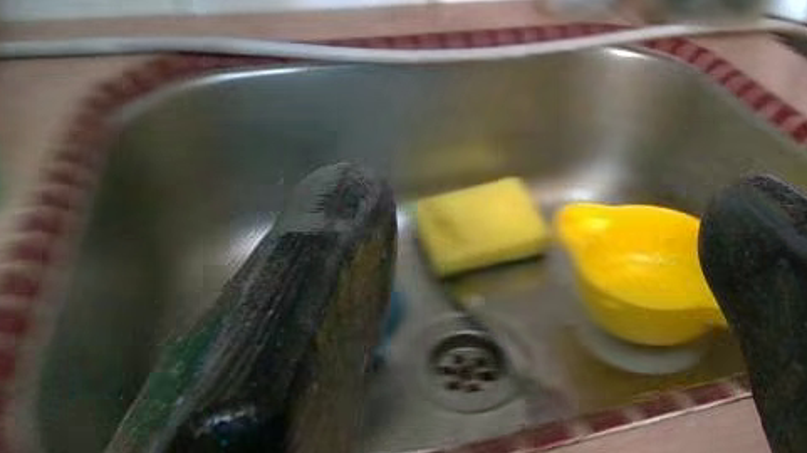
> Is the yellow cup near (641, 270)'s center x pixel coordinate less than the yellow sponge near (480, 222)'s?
No.
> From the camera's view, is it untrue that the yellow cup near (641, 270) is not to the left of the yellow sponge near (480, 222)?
No.
